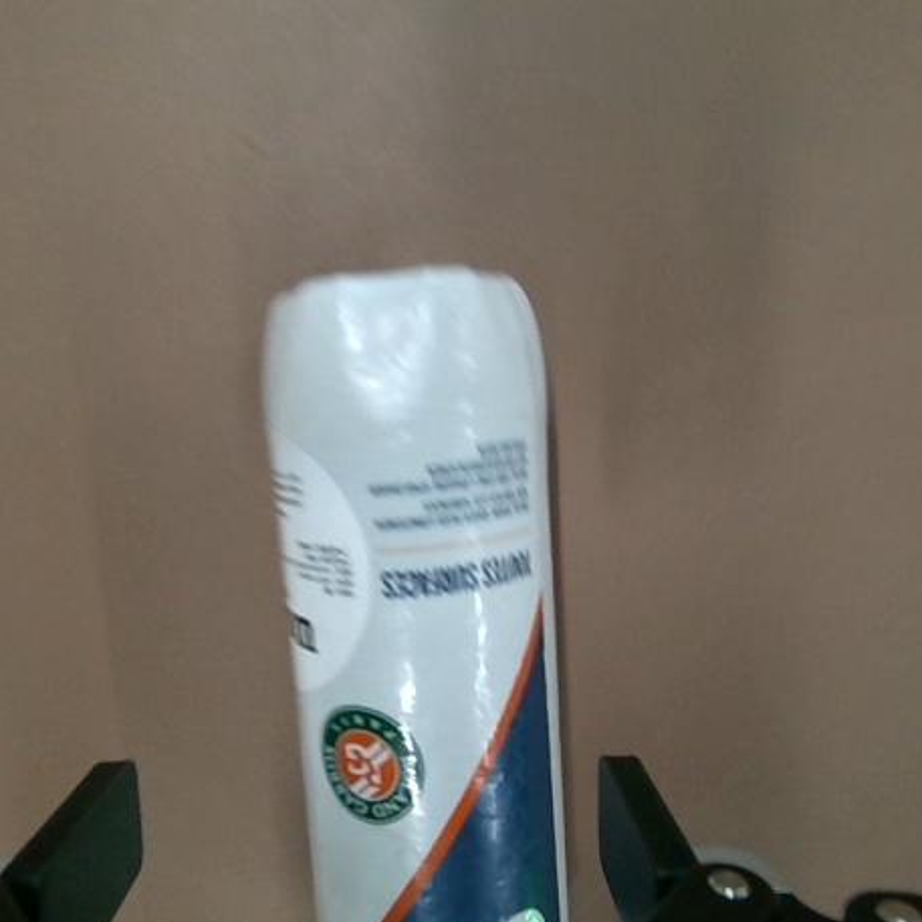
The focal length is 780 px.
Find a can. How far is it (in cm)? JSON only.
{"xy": [404, 378], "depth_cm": 18.8}
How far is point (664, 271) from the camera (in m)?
0.242
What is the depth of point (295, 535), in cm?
20.3
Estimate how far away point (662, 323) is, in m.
0.244
